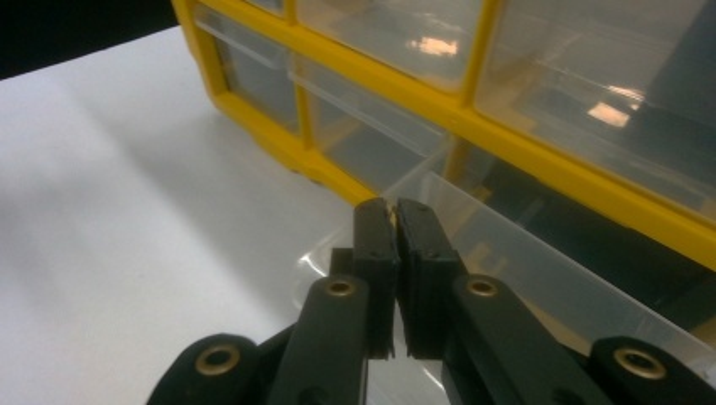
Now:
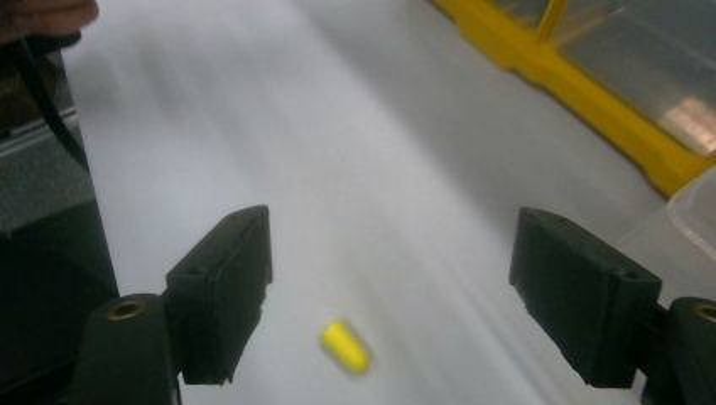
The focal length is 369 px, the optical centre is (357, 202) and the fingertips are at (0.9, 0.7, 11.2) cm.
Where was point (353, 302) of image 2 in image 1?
out of view
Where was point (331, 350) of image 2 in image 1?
out of view
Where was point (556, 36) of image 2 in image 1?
[318, 144]
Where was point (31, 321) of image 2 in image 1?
out of view
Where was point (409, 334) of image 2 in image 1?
out of view
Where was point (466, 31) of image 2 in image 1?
[262, 144]
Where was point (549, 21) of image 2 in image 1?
[307, 134]
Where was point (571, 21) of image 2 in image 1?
[328, 130]
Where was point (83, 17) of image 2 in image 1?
out of view
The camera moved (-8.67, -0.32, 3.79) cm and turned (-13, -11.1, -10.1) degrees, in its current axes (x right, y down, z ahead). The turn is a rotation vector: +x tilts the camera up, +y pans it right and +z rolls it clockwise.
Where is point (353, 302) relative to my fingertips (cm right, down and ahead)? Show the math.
Match in image 1: out of view, so can't triangulate
Depth by eye ~ 18.5 cm
Right of the camera = (x - centre x) * depth / focal length = (353 - 357) * 18.5 / 369 = -0.2 cm
Down from the camera = (y - centre y) * depth / focal length = (302 - 202) * 18.5 / 369 = 5.0 cm
Offset = (right, down, depth) - fingertips = (-0.2, 5.0, 18.5) - (0.9, 0.7, 11.2) = (-1.1, 4.3, 7.3) cm
Between the fingers? no
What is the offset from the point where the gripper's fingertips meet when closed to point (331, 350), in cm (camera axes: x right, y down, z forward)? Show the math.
Match in image 1: out of view, so can't triangulate
Depth by eye ~ 16.9 cm
Right of the camera = (x - centre x) * depth / focal length = (331 - 357) * 16.9 / 369 = -1.2 cm
Down from the camera = (y - centre y) * depth / focal length = (350 - 202) * 16.9 / 369 = 6.8 cm
Offset = (right, down, depth) - fingertips = (-1.2, 6.8, 16.9) - (0.9, 0.7, 11.2) = (-2.1, 6.1, 5.7) cm
Between the fingers? no
